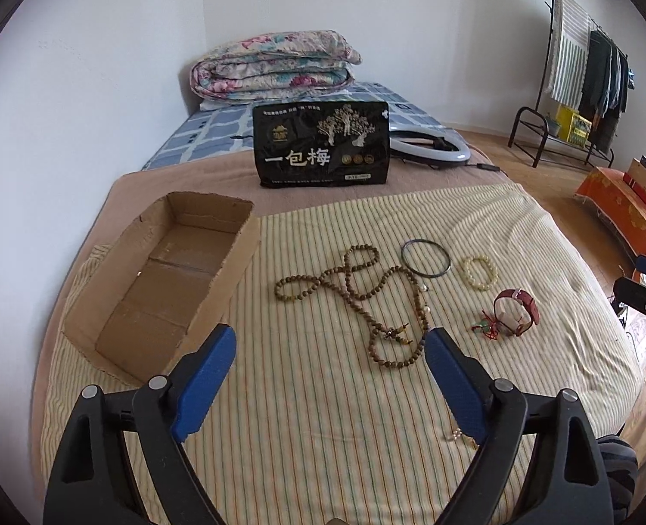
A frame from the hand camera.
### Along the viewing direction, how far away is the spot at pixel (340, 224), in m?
0.384

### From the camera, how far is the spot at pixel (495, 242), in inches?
14.1

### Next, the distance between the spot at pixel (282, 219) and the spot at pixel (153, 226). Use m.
0.201

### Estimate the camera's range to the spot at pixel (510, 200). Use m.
0.432

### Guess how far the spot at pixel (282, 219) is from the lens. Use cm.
39.5

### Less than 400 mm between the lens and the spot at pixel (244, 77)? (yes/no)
No.

